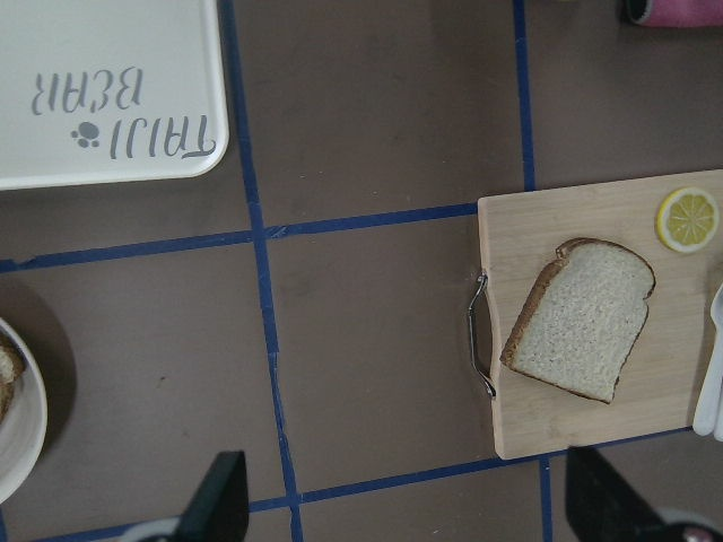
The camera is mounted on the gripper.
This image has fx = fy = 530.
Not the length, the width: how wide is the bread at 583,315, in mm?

around 105 millimeters

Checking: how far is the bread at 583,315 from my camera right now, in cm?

around 45.1 centimeters

